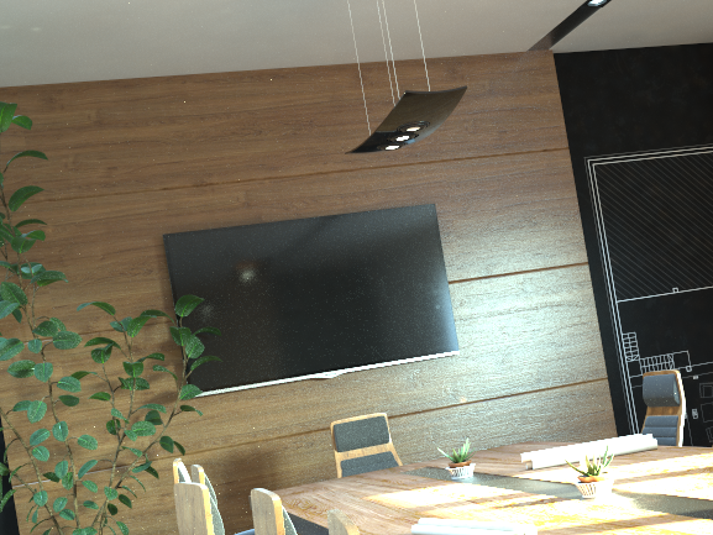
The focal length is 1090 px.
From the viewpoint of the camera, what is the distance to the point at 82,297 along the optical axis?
25.3 feet

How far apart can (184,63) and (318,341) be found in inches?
84.5

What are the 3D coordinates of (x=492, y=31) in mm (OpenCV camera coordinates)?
(1002, -1726, 8117)

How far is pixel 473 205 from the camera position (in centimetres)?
849

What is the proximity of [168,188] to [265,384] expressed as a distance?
1.55 m

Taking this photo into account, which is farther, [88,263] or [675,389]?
[88,263]

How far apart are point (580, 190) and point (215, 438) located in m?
3.52

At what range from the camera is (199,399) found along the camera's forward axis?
25.6 feet

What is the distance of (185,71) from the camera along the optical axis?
26.3 feet

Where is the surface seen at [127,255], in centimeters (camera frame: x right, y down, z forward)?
(-158, -8, 781)

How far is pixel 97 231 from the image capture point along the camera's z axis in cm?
779

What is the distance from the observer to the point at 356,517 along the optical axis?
451 centimetres

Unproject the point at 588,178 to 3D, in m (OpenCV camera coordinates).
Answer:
(1.89, -0.73, 8.87)

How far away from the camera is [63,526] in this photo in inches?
276

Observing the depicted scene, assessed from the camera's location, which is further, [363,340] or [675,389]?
[363,340]

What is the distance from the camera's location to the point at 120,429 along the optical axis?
25.0ft

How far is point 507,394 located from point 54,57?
3.99 meters

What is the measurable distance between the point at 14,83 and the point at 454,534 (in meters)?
5.42

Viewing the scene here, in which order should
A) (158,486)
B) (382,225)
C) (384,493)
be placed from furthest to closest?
(382,225) → (158,486) → (384,493)

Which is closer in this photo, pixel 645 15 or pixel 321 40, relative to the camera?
pixel 321 40

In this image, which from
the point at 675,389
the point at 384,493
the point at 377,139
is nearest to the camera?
the point at 384,493

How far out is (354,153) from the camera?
6.04 metres

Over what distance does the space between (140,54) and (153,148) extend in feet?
2.36
